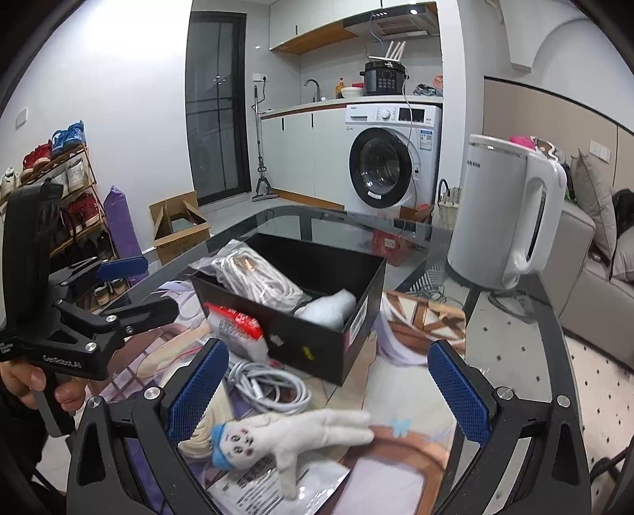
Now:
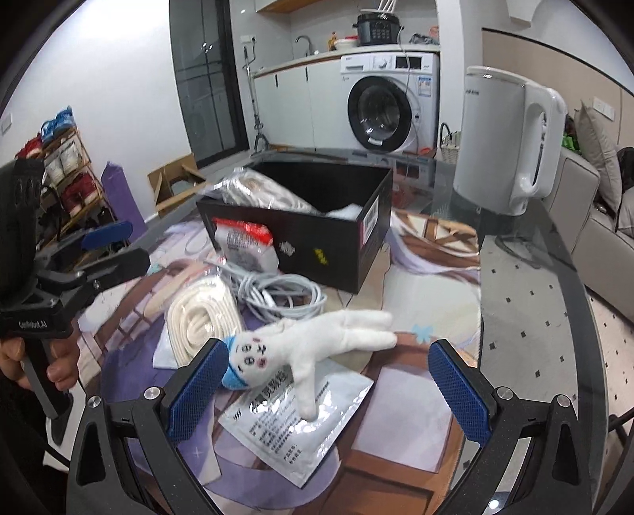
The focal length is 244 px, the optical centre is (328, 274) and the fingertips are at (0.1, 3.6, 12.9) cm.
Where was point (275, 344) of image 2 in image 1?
[262, 437]
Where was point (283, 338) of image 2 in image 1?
[269, 432]
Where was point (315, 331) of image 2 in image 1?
[298, 430]
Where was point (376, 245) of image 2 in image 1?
[363, 337]
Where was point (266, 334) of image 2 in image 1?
[253, 425]
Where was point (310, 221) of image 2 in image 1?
[299, 324]
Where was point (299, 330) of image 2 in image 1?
[284, 427]
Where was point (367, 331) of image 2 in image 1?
[346, 430]
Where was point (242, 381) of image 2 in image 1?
[231, 465]
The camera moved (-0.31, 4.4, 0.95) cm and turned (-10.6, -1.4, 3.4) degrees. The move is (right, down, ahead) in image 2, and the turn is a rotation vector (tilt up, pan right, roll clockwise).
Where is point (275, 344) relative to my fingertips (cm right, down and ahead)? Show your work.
Match in image 1: (262, 437)
Lens distortion: too large to triangulate
Depth ≈ 14.7 cm
Right of the camera ≈ -3.3 cm
Down from the camera ≈ 4.4 cm
From the fingertips = (right, down, depth) − fingertips = (-3.3, 4.4, 14.7) − (0.1, 3.6, 12.9) = (-3.4, 0.8, 1.8) cm
Is that point where the fingertips would close? no
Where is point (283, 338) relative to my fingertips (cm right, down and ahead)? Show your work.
Match in image 1: (269, 432)
Lens distortion: too large to triangulate
Depth ≈ 14.9 cm
Right of the camera ≈ -2.8 cm
Down from the camera ≈ 4.1 cm
From the fingertips = (right, down, depth) − fingertips = (-2.8, 4.1, 14.9) − (0.1, 3.6, 12.9) = (-2.9, 0.5, 2.0) cm
Is that point where the fingertips would close? no
